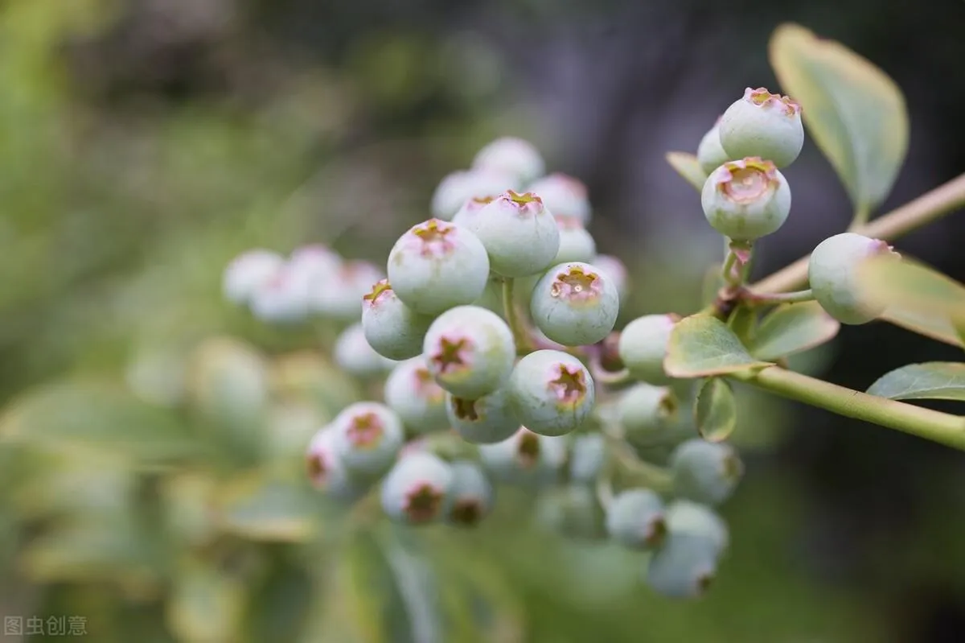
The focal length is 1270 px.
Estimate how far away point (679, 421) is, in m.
0.161
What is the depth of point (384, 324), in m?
0.140
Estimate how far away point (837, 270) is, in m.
0.136
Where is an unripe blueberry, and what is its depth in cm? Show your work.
Position in the image: (438, 266)
Opposite edges: (388, 272), (488, 261)
Apparent span = √((488 − 388)² + (272 − 261)²) = 101 px
Real span ≈ 1.1 cm
Distance from the camera = focal length × real span / apparent span = 1270 × 1.1 / 101 = 13.8 cm
